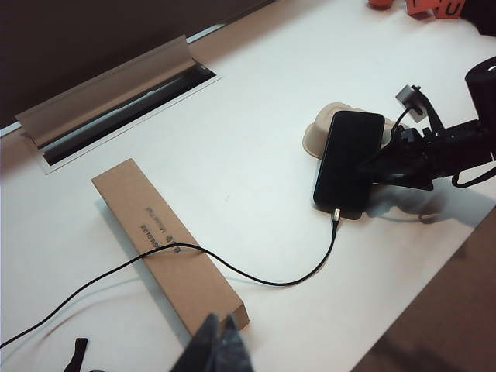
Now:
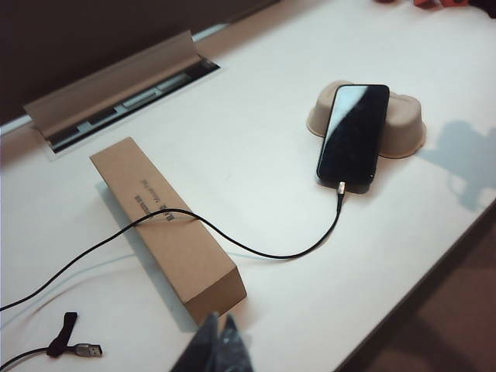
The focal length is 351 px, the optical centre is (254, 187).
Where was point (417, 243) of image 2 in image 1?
[404, 272]
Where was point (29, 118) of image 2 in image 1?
[19, 125]
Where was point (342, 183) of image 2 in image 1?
[337, 210]
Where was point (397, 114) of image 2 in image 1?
hidden
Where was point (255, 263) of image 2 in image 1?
[256, 290]
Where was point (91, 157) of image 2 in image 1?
[93, 180]
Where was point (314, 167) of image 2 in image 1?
[310, 190]
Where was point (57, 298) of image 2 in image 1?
[66, 323]
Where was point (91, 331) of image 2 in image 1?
[102, 356]
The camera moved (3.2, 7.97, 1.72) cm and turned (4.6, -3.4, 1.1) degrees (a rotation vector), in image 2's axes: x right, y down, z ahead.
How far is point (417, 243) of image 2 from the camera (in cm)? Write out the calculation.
Match in image 1: (404, 272)
Lens distortion: small
Without the rotation = (404, 272) rotated by (-4.6, 3.4, -1.1) degrees = (435, 302)
Disparity in y = 302 - 243 = 59 px
Pixels from centre = 302 - 187 = 115 px
Depth = (focal length × move down - pixels from centre × move ahead) / disparity = (351 × 7.97 - 115 × 1.72) / 59 = (2797.47 - 197.8) / 59 = 2599.67 / 59 = 44.1 cm
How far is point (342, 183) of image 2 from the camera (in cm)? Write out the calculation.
Match in image 1: (337, 210)
Lens distortion: small
Without the rotation = (337, 210) rotated by (-4.6, 3.4, -1.1) degrees = (361, 237)
Disparity in y = 237 - 183 = 54 px
Pixels from centre = 237 - 187 = 50 px
Depth = (focal length × move down - pixels from centre × move ahead) / disparity = (351 × 7.97 - 50 × 1.72) / 54 = (2797.47 - 86) / 54 = 2711.47 / 54 = 50.2 cm
